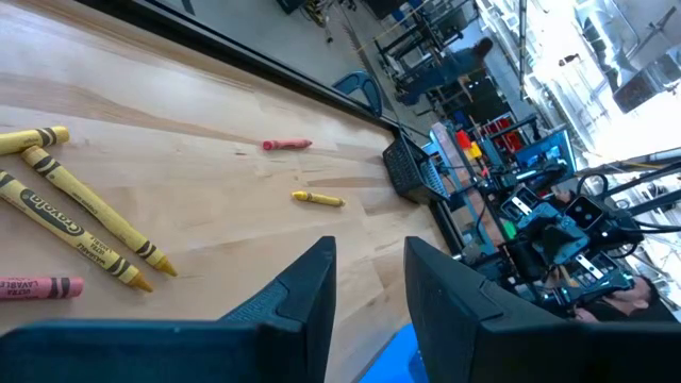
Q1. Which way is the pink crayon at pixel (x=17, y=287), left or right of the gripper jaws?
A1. left

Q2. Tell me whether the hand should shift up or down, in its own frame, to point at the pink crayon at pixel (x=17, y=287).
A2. down

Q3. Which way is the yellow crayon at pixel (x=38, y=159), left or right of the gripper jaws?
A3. left

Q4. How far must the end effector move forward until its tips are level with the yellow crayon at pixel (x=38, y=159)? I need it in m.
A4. 0.063

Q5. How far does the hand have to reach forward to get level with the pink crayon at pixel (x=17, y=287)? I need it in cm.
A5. 1.8

